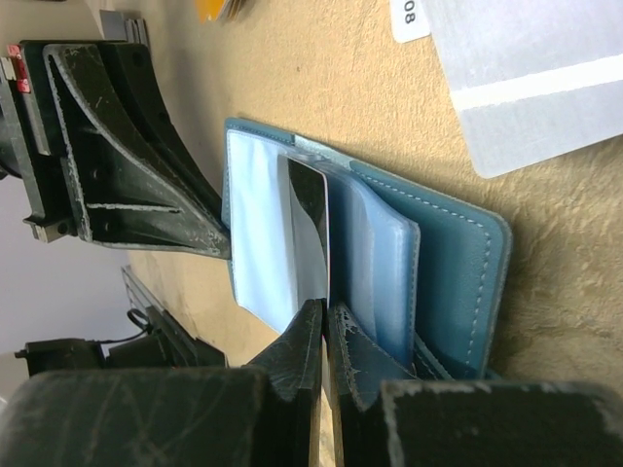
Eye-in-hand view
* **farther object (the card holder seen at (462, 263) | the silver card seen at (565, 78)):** card holder
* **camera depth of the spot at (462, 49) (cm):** 7.5
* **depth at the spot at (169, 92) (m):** 0.295
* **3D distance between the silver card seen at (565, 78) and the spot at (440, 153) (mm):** 47
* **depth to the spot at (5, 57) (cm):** 19.3
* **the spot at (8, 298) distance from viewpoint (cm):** 66.5
